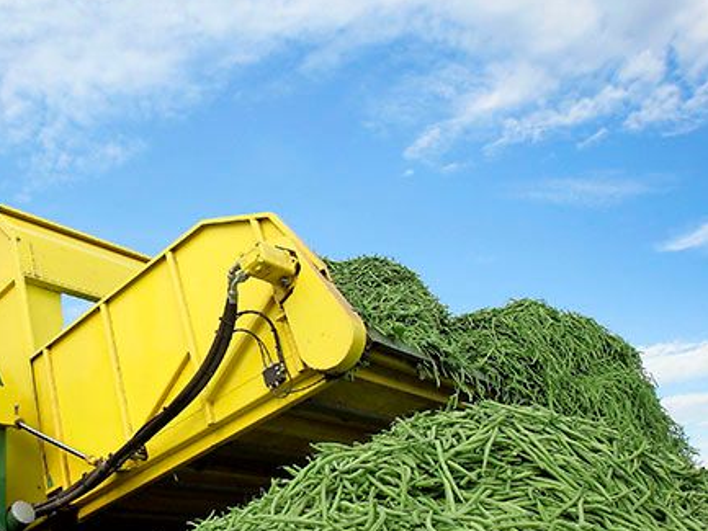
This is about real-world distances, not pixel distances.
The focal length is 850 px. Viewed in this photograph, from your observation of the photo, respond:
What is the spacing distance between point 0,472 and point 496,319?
93.3 inches

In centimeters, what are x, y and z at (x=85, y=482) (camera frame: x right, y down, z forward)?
(-120, 99, 362)

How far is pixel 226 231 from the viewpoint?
11.5 ft

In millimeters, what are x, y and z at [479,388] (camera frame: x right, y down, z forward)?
(464, 492, 3528)

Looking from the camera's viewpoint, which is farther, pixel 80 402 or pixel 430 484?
pixel 80 402

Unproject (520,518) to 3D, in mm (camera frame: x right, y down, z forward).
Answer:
(372, 600, 2109)

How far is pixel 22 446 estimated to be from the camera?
4057 mm

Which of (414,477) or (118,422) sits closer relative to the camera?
(414,477)

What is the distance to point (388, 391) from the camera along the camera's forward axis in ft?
11.2

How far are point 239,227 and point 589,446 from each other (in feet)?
5.06

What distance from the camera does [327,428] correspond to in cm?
357

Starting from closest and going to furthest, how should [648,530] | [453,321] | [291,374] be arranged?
1. [648,530]
2. [291,374]
3. [453,321]

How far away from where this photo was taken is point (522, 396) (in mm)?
3640

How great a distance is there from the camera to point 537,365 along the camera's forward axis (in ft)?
12.5

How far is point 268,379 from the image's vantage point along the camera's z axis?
10.6ft

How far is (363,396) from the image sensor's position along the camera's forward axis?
3385mm

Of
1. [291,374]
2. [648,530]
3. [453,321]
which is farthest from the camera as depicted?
[453,321]

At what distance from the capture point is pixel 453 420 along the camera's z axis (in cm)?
275

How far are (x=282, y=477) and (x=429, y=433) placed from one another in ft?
4.83

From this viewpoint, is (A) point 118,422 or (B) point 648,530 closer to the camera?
(B) point 648,530

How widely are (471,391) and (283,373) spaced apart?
783mm

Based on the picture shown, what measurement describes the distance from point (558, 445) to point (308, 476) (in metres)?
0.72

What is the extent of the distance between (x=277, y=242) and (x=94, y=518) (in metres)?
1.74
